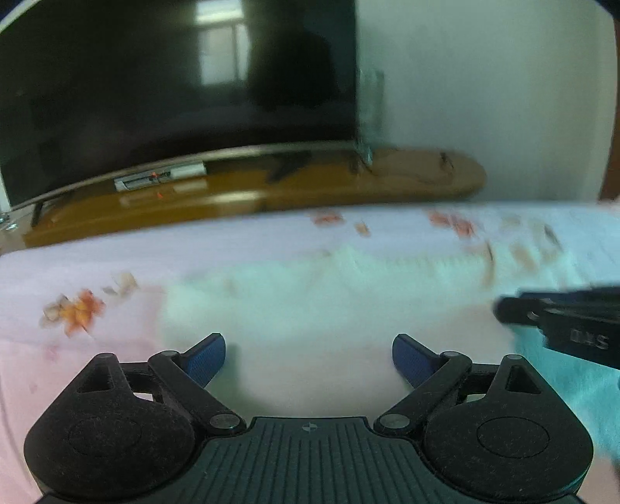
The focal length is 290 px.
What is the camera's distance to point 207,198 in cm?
57.5

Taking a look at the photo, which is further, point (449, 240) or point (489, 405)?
point (449, 240)

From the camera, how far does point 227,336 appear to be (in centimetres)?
15.9

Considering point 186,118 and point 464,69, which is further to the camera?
point 464,69

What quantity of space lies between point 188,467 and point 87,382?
52 millimetres

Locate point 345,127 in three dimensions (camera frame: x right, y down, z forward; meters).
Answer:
(0.084, -0.336, 0.626)

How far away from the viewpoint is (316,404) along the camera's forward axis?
12.5cm

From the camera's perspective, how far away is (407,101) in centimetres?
80.1

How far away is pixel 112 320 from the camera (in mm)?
164

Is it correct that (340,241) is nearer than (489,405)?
No

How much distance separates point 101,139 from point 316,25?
58.3cm

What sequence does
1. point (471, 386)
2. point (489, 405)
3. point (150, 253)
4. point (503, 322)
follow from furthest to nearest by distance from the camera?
point (150, 253), point (503, 322), point (471, 386), point (489, 405)

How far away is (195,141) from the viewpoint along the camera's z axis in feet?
1.96

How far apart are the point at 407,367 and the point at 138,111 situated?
2.417 ft

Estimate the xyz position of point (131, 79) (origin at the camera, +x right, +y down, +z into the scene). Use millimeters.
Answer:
(-419, -445, 472)

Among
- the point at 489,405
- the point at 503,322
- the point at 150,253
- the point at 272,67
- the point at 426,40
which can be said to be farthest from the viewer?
the point at 426,40

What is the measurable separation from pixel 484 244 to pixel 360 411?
0.689 ft

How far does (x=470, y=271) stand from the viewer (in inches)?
8.19

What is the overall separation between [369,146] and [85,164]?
32.02 inches

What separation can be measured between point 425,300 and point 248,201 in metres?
0.45

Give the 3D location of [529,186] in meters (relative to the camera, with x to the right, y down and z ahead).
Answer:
(0.991, -0.376, 0.998)

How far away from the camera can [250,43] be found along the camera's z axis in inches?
18.97

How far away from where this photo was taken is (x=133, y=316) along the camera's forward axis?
16.8 cm
